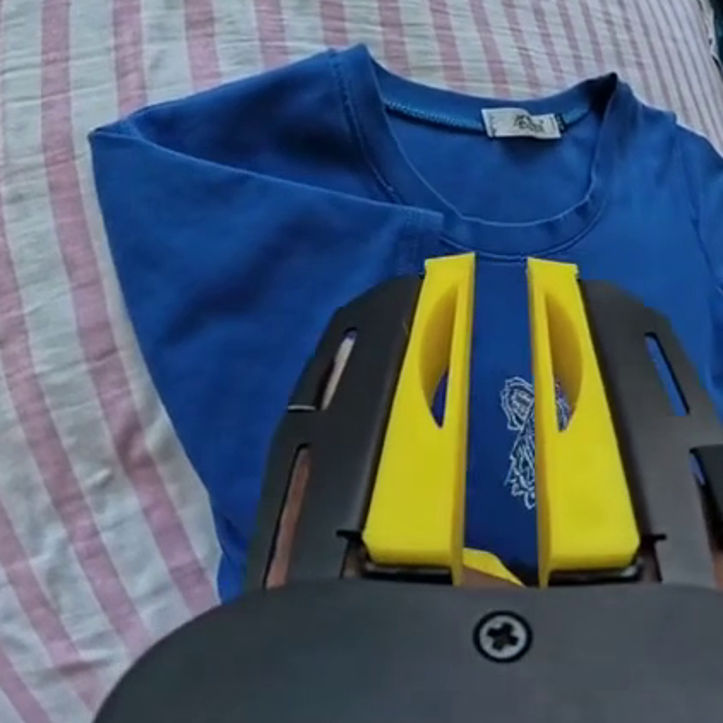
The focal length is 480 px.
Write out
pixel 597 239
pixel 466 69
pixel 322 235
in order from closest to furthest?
pixel 322 235 → pixel 466 69 → pixel 597 239

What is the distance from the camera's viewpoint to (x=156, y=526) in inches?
12.59

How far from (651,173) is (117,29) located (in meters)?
0.63

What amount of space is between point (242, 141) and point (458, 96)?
0.21 m

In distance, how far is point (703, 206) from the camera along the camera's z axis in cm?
58.8

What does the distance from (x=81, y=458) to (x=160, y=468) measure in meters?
0.05

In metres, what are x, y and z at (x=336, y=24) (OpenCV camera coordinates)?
(-0.035, -0.279, 0.348)

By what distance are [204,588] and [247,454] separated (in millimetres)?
111

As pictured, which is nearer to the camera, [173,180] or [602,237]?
[173,180]

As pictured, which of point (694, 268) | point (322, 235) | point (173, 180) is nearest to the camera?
point (173, 180)

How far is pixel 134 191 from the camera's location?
0.28m

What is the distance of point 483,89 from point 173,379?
0.38m

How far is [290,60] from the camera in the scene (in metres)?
0.34

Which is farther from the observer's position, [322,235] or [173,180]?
[322,235]

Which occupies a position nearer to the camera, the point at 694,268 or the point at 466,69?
the point at 466,69

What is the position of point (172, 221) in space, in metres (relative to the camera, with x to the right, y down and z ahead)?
(-0.121, -0.081, 0.288)

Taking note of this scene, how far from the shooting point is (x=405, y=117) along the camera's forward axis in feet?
1.23

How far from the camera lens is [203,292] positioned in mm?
299

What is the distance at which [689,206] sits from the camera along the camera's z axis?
1.860 ft

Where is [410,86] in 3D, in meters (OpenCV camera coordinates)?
(0.034, -0.238, 0.376)

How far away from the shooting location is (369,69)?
1.066 feet

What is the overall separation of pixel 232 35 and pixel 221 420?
11.08 inches

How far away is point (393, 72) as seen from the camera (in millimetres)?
372
